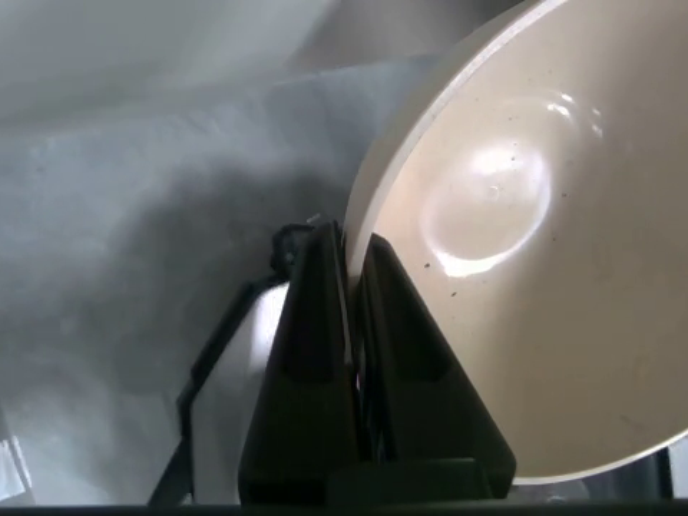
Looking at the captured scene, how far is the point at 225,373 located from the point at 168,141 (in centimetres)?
34.5

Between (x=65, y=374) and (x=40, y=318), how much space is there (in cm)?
9.2

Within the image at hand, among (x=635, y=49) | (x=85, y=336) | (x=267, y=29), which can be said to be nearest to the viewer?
(x=635, y=49)

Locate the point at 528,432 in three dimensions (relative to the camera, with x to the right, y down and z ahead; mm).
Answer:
(60, 57, 156)

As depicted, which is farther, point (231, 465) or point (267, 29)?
point (231, 465)

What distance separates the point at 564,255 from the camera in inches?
7.08

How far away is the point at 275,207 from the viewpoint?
70.8 centimetres

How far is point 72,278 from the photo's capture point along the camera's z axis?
0.62 meters

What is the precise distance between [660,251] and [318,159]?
581 mm

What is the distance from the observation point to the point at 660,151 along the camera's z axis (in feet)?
0.54

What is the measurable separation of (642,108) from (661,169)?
0.02 metres

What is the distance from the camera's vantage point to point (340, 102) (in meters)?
0.70

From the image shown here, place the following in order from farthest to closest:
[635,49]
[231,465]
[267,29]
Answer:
1. [231,465]
2. [267,29]
3. [635,49]

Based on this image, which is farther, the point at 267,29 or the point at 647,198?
the point at 267,29

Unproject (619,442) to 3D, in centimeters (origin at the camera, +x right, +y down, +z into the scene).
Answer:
(8.6, 5.8, 15.1)

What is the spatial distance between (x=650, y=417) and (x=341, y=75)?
2.100 ft

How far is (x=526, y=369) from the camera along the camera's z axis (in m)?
0.17

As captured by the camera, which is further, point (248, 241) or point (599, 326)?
point (248, 241)

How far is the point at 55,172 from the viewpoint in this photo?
0.59 metres

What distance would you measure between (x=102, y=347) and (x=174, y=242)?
18.7 cm

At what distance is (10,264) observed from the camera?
23.23 inches

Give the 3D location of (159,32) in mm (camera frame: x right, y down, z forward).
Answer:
(-110, -135, 272)

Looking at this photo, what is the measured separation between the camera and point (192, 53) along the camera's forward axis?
0.32m
